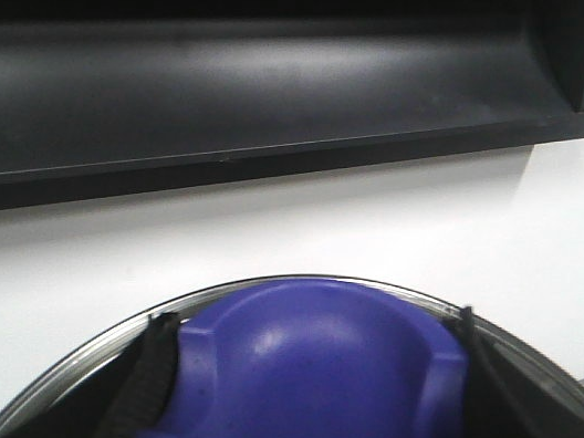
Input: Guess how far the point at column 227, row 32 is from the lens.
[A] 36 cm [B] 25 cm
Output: [A]
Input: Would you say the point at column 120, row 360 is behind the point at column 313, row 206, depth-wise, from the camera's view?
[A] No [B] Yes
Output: [A]
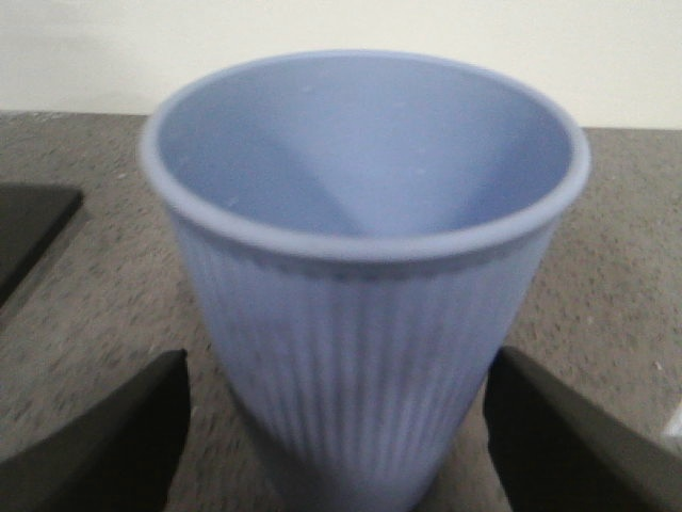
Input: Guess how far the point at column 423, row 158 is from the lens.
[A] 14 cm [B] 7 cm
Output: [A]
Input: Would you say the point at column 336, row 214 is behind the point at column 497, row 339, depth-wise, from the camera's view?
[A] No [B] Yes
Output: [B]
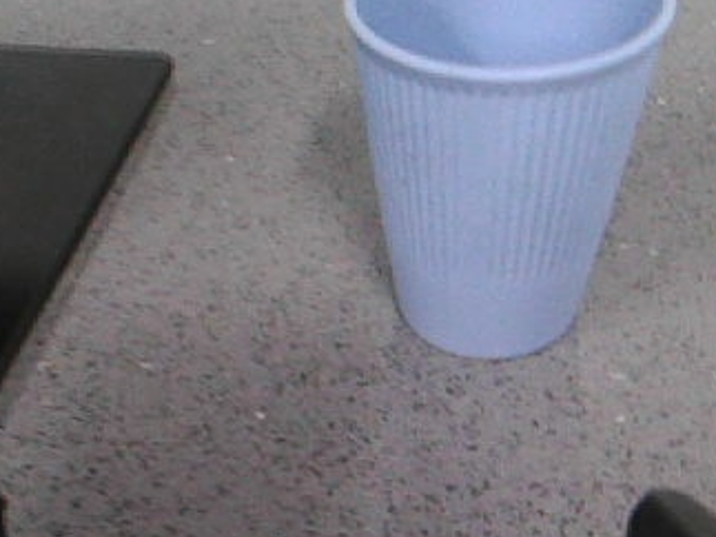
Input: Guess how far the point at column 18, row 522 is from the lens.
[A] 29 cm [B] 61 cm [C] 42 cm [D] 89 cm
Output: [A]
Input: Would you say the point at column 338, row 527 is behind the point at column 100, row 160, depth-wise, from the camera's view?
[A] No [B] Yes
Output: [A]
